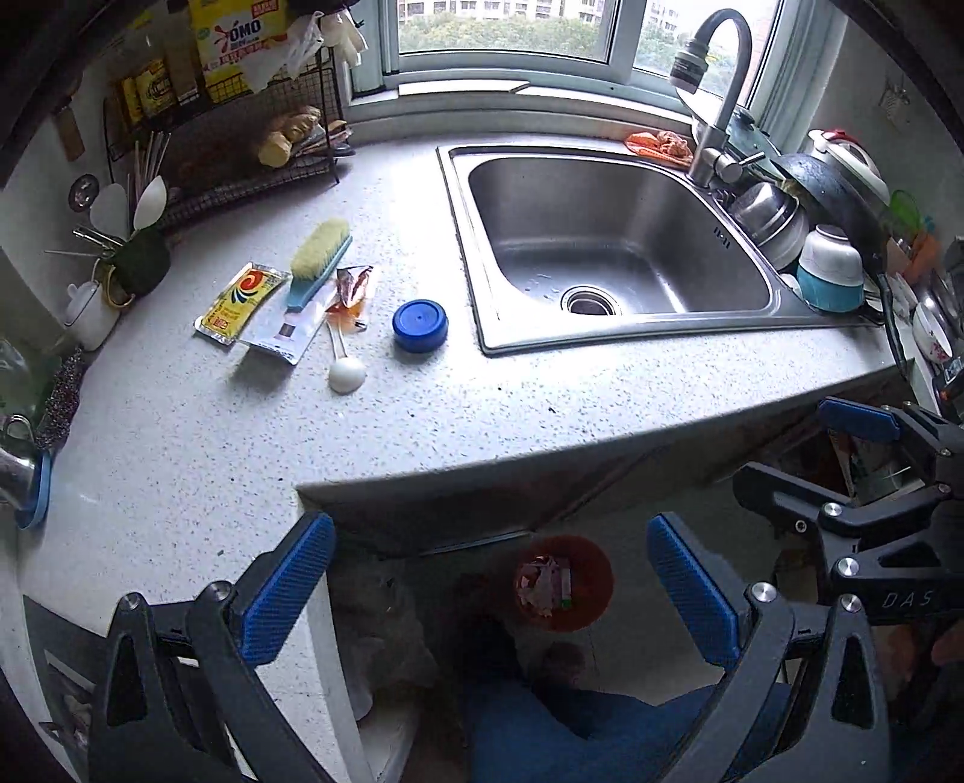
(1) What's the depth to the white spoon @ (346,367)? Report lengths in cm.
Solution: 26 centimeters
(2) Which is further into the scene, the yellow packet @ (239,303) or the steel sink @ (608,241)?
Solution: The steel sink
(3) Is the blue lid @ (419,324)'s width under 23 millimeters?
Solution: No
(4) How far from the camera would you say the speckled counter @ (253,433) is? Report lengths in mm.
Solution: 242 millimeters
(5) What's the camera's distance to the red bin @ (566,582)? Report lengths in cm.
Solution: 83 centimeters
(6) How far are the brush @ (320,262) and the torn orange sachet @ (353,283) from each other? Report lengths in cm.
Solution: 4 centimeters
